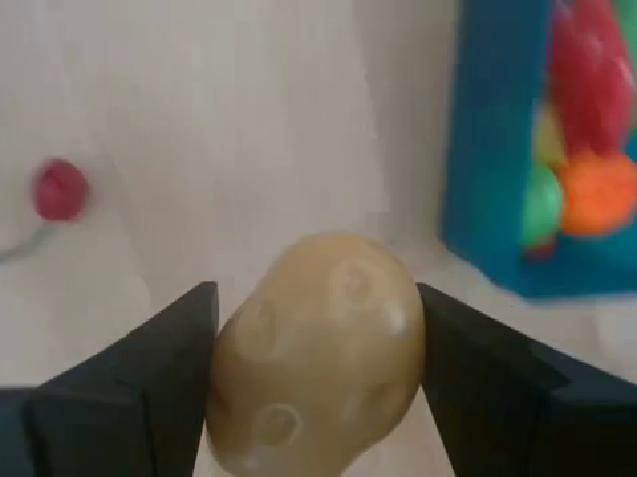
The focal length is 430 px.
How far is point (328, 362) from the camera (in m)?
0.08
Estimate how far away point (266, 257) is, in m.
0.24
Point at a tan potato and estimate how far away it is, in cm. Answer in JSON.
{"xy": [320, 355], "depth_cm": 8.2}
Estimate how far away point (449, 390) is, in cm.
8.2
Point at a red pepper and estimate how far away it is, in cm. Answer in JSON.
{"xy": [591, 73], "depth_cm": 18.6}
